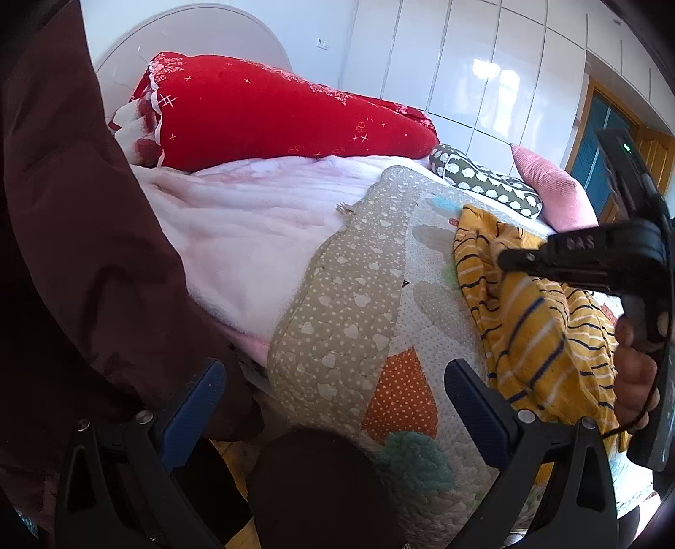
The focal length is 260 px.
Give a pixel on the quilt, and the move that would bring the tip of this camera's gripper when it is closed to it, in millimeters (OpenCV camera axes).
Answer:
(358, 304), offset (22, -15, 113)

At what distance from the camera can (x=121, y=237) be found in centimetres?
9.4

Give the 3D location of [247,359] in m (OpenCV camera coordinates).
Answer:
(-0.086, 0.074, 0.239)

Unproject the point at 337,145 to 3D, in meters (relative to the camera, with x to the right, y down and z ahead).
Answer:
(0.007, -0.368, 0.619)

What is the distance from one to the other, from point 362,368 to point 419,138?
89.5 cm

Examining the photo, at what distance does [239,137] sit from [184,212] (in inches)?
11.21

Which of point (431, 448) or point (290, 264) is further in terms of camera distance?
point (290, 264)

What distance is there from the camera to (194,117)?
0.366m

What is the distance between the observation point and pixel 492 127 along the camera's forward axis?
1580 mm

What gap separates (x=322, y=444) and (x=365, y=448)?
0.041 metres

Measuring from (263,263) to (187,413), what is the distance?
204mm

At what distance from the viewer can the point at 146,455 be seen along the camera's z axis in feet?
0.145

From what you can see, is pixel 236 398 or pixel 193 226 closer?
pixel 236 398

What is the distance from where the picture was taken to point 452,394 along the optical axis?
0.092 meters

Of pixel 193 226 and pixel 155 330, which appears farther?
pixel 193 226

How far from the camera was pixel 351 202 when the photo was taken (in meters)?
0.418

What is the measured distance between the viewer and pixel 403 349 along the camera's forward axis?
21.7 cm

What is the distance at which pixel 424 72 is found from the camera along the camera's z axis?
1548 millimetres
